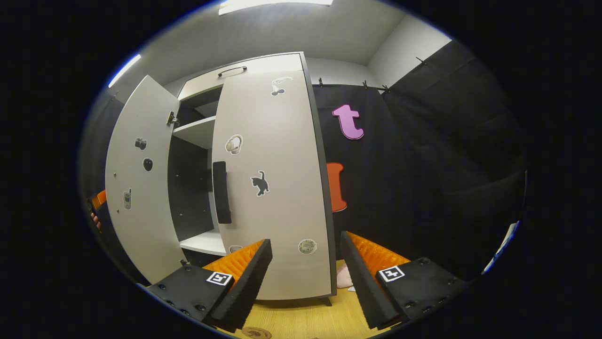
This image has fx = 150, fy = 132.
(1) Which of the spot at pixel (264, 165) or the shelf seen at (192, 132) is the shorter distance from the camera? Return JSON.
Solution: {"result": "spot at pixel (264, 165)"}
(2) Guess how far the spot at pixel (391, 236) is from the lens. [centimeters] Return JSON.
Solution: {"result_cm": 76.8}
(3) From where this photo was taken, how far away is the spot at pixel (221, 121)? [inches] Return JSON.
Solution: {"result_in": 13.6}
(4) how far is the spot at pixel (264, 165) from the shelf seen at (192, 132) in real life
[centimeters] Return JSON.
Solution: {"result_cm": 35.8}
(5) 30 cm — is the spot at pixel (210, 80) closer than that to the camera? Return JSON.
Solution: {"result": false}
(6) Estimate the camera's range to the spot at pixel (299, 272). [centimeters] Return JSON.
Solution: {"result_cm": 29.9}
